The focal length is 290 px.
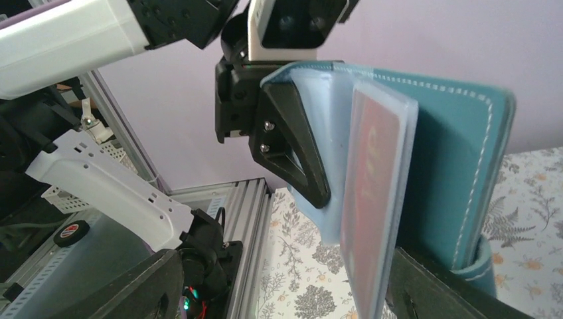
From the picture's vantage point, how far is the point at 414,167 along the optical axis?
9.1cm

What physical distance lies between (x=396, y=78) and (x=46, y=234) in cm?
198.5

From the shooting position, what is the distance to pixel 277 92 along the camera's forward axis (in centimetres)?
17.6

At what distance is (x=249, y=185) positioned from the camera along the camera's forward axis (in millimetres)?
731

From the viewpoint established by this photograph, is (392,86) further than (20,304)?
No

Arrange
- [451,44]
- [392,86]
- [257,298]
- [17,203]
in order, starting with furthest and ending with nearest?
[17,203]
[451,44]
[257,298]
[392,86]

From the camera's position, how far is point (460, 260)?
7.7 centimetres

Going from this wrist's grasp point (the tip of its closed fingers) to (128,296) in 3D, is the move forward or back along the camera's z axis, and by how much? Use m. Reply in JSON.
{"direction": "back", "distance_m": 0.033}

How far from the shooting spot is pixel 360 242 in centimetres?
10.6

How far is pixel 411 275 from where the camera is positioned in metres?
0.074

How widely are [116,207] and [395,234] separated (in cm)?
37.3

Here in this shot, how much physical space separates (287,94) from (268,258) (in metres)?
0.416

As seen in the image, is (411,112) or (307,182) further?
(307,182)

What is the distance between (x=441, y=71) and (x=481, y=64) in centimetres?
7.1

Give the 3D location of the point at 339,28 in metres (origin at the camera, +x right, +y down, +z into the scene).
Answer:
(0.105, -0.247, 0.523)

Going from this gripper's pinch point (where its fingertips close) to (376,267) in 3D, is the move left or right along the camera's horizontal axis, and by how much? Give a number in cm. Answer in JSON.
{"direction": "right", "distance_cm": 2.8}

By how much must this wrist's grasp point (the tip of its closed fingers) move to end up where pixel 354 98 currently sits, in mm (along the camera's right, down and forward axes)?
(26, -59, 17)

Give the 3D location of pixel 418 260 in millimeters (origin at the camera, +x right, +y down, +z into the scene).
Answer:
(37, 27, 78)

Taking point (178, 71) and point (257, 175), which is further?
point (257, 175)

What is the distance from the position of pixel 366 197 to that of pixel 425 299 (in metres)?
0.037

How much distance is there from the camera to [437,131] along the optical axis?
0.081m

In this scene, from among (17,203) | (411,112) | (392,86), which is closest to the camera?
(411,112)

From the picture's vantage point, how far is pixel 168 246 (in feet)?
1.260

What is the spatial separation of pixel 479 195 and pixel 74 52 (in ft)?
1.050

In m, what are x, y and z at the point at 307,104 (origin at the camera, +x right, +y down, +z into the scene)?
(0.015, -0.034, 0.168)

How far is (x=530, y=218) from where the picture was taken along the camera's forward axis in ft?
1.502

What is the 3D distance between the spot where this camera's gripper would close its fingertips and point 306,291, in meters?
0.399
